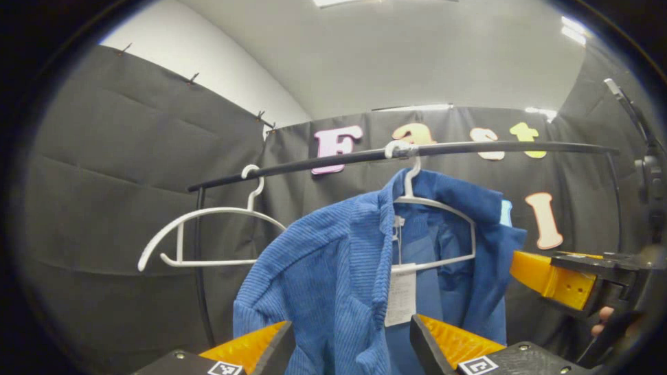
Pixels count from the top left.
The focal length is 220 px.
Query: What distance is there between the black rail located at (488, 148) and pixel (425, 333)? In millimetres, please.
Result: 295 mm
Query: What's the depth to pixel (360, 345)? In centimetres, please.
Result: 14.3 cm
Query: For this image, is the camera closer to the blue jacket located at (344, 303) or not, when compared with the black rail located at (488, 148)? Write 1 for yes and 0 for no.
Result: 1
